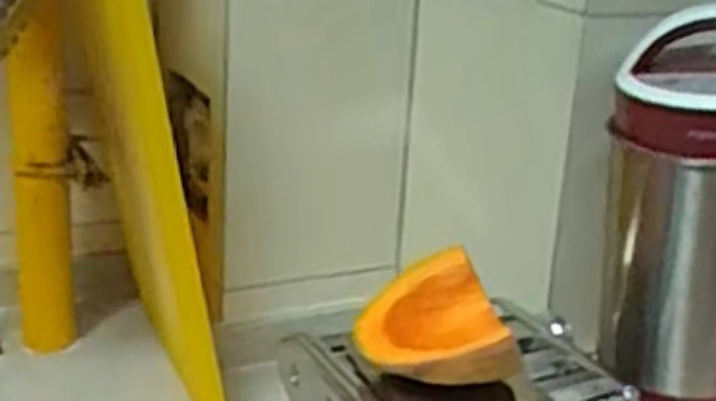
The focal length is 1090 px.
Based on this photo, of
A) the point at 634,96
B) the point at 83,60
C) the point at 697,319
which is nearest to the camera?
the point at 634,96

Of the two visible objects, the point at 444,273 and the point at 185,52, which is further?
the point at 185,52

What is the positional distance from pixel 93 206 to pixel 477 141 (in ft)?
1.362

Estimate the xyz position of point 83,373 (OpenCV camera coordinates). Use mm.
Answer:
(-251, 159, 1015)

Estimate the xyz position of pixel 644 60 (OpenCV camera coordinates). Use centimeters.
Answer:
(20.7, -10.1, 77.8)

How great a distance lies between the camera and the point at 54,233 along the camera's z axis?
3.619 feet

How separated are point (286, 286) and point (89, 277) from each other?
0.891 feet

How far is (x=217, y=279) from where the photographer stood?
1084mm

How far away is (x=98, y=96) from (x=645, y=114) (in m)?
0.679

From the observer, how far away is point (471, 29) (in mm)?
1080

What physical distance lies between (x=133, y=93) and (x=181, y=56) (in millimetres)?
76

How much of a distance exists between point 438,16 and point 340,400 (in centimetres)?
45.2

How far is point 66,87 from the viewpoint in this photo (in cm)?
119.6

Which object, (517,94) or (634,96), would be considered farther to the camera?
(517,94)

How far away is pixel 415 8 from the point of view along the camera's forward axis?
1042mm

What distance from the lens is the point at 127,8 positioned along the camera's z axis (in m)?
0.970

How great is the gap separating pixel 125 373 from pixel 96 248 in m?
0.233

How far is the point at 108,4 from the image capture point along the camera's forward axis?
979mm

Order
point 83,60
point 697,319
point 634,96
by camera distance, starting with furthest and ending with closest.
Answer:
point 83,60 → point 697,319 → point 634,96

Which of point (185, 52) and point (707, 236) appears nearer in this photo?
point (707, 236)

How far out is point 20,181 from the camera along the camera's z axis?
1.056m

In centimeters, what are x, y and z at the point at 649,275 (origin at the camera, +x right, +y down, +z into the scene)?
(22.7, 5.8, 83.2)

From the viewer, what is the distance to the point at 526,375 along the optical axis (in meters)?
0.747
